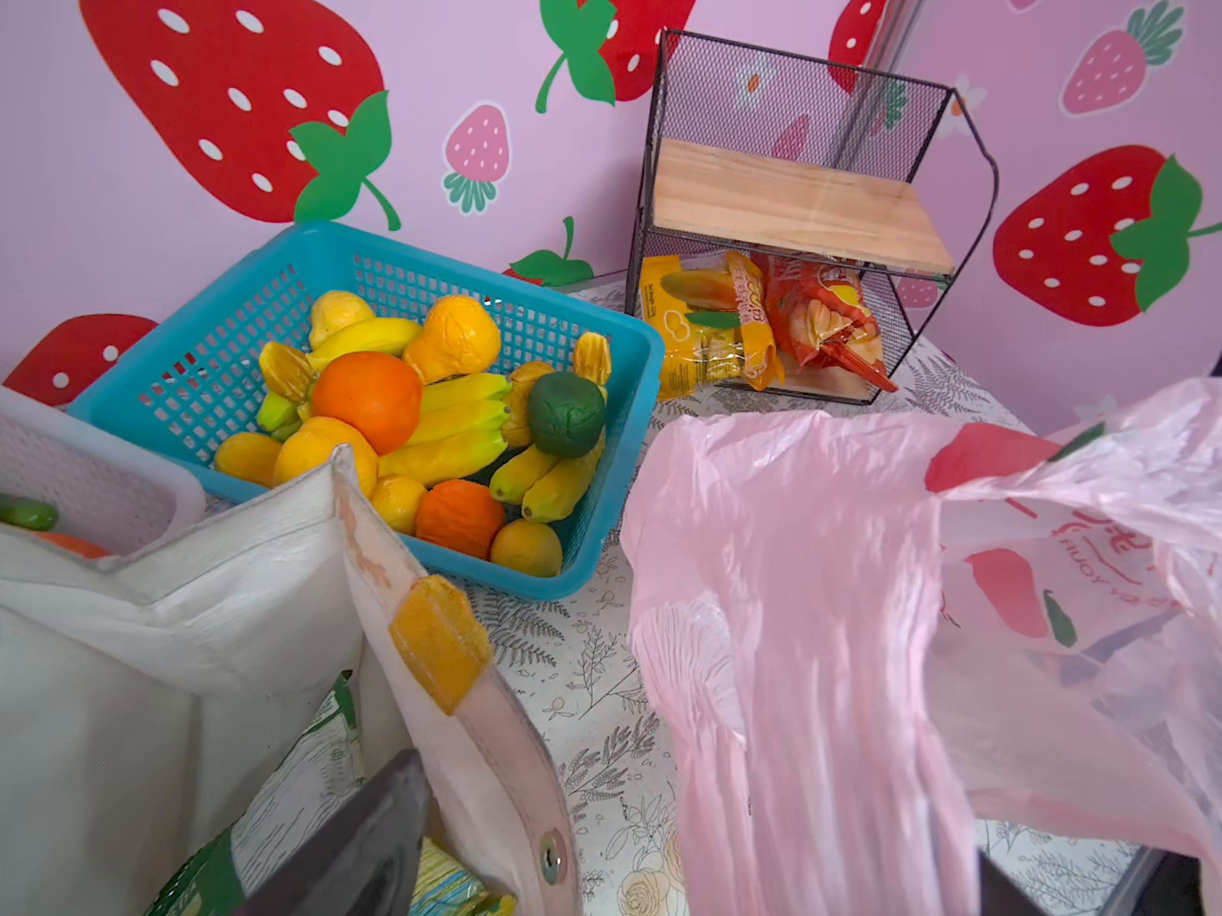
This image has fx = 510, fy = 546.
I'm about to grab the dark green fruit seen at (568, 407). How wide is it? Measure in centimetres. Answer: 6.3 cm
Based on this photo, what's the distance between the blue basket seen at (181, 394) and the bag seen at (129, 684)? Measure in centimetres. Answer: 26.6 cm
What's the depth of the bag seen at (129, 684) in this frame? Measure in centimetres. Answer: 20.3 cm
